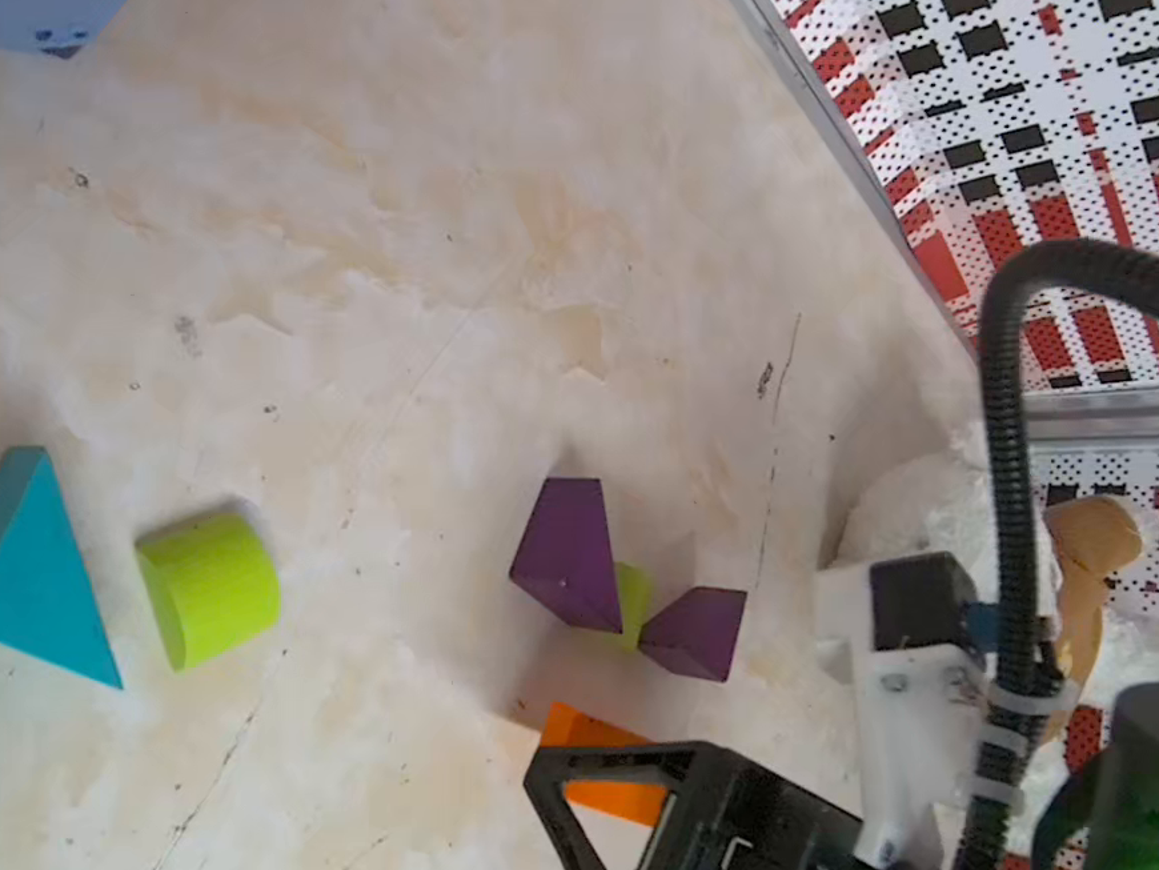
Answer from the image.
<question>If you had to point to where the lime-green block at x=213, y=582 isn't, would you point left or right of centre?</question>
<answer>Right.</answer>
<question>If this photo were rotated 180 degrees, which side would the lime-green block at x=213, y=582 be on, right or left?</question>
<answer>Right.</answer>
